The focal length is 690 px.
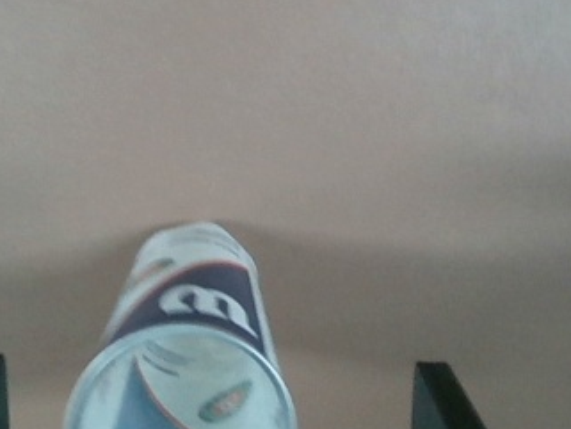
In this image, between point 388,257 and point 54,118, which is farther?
point 388,257

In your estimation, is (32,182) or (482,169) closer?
(32,182)

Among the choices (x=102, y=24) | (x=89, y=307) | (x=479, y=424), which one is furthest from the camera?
(x=89, y=307)

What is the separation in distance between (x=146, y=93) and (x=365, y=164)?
14.3 cm

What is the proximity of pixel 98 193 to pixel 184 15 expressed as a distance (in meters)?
0.12

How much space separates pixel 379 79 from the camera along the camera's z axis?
0.43 m

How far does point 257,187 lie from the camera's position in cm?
43.1

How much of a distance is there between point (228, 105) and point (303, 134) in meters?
0.05

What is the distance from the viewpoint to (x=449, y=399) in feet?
0.45

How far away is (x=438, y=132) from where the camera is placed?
1.431 ft

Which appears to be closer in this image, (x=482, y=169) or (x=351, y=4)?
(x=351, y=4)

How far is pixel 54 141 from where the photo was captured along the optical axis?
1.357 feet

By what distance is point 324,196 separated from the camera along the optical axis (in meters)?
0.44

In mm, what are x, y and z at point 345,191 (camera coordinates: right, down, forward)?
(38, -15, 437)

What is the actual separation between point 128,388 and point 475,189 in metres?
0.27

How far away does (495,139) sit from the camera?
44.1 cm

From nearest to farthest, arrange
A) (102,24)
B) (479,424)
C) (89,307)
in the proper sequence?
(479,424) → (102,24) → (89,307)

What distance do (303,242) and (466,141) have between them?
0.12m

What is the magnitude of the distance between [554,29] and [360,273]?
0.647 ft

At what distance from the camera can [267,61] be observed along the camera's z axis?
0.42 m

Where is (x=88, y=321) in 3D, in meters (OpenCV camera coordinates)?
(-0.124, 0.066, 0.435)

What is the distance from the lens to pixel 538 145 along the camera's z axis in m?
0.44

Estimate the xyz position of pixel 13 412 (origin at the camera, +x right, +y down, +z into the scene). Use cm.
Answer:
(-17.2, 12.4, 44.1)
